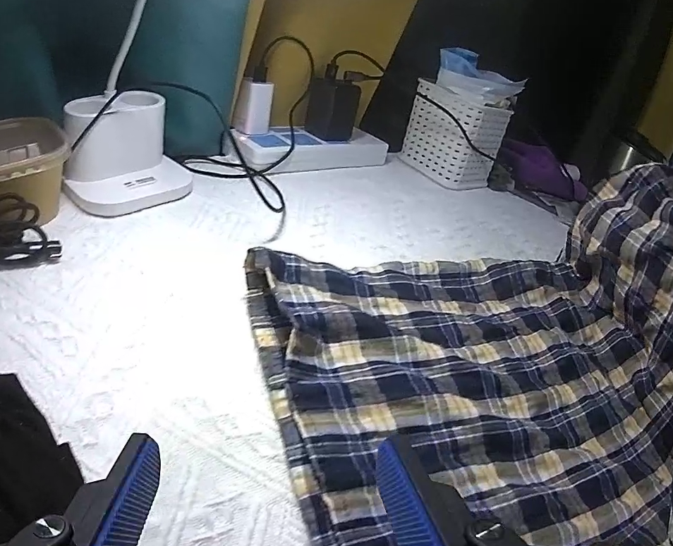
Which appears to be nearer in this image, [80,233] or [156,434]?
[156,434]

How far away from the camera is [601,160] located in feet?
1.640

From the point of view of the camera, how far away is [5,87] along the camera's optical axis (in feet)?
0.828

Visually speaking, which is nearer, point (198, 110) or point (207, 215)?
point (207, 215)

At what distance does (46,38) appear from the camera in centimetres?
25.0

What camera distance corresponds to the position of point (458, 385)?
0.748ft

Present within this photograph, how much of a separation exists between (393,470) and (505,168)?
53.4 centimetres

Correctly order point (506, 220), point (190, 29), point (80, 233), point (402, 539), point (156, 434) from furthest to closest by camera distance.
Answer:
point (506, 220)
point (190, 29)
point (80, 233)
point (156, 434)
point (402, 539)

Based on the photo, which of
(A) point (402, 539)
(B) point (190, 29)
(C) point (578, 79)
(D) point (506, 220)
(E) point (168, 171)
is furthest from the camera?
(C) point (578, 79)

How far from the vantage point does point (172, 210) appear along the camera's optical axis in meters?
0.317

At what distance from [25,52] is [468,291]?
15.44 inches

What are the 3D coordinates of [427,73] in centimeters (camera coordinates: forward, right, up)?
(49.0, 11.9, 24.9)

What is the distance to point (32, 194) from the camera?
0.235 metres

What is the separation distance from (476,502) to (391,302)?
0.440ft

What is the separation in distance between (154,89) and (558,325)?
38.5 cm

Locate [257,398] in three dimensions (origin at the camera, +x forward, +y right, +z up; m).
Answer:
(0.198, -0.038, -0.060)

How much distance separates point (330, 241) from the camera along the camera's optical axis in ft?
1.103

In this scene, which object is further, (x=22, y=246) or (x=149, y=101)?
(x=149, y=101)

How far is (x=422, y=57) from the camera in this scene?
1.573 feet

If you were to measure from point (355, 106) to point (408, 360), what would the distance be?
321 mm

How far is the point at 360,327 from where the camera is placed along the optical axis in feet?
0.780

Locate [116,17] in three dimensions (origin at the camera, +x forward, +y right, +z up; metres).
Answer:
(0.266, -0.161, 0.211)

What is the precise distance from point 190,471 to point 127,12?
1.074 ft
